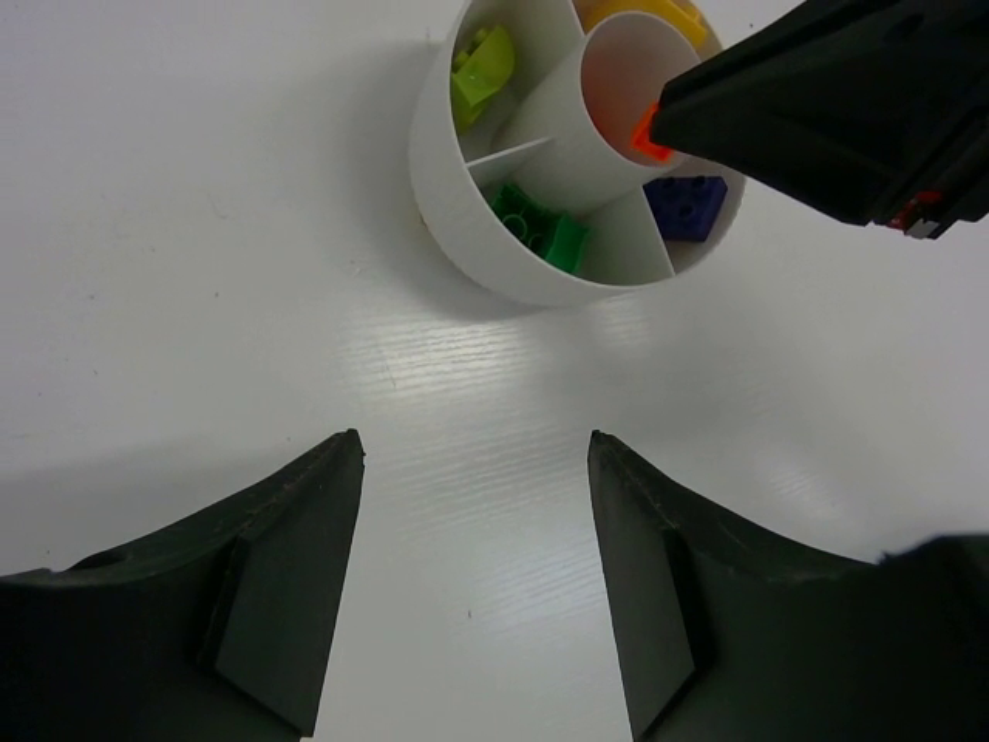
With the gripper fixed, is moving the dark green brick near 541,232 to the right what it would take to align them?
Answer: No.
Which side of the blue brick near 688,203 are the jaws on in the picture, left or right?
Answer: left
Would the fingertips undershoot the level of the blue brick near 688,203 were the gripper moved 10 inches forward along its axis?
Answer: No.
